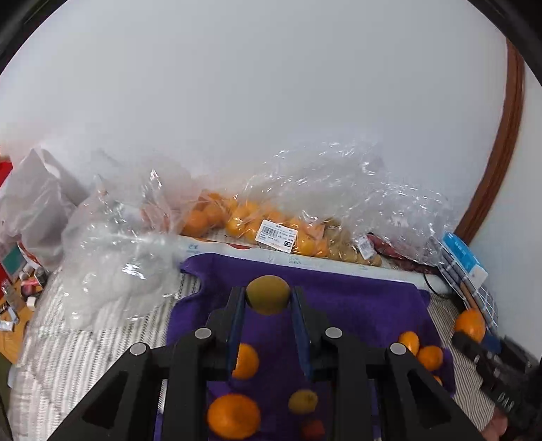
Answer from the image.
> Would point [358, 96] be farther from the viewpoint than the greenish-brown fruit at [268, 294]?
Yes.
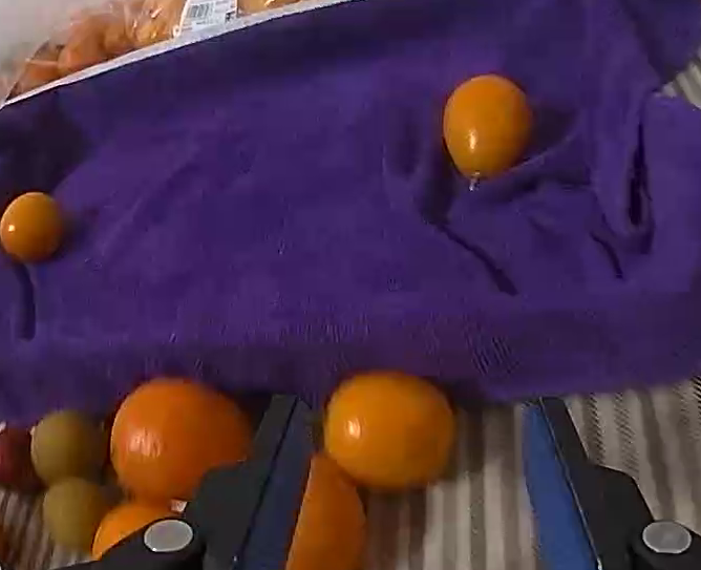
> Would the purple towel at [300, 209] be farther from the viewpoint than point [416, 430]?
Yes.
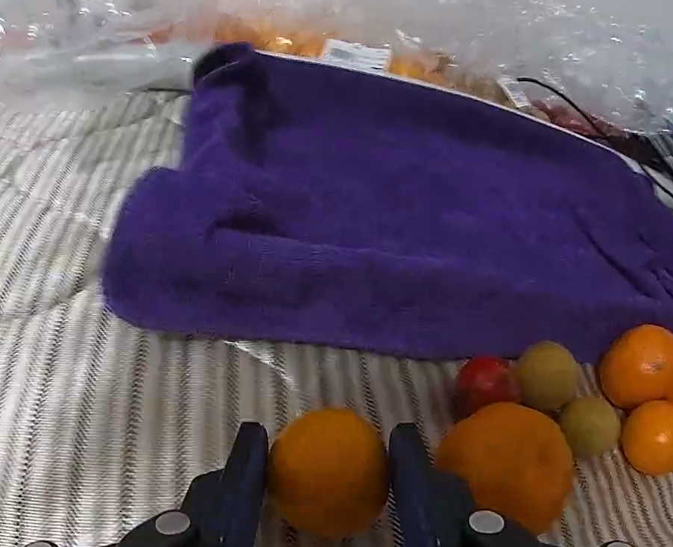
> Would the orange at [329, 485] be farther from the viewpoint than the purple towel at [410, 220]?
No.
